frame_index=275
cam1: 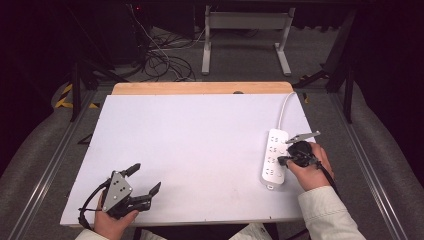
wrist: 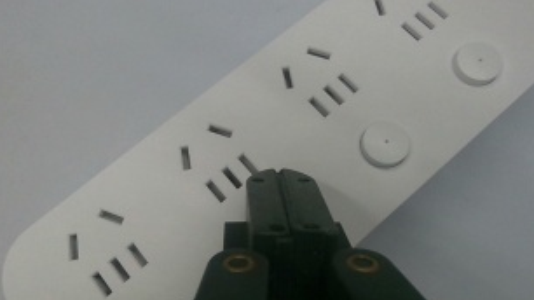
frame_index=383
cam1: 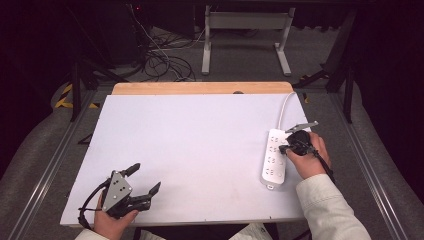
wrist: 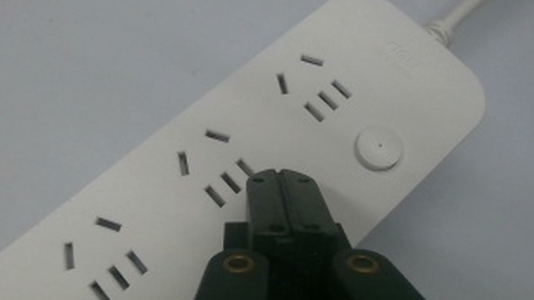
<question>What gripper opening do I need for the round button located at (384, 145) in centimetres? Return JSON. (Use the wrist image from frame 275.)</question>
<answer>{"result_cm": 1.4}</answer>
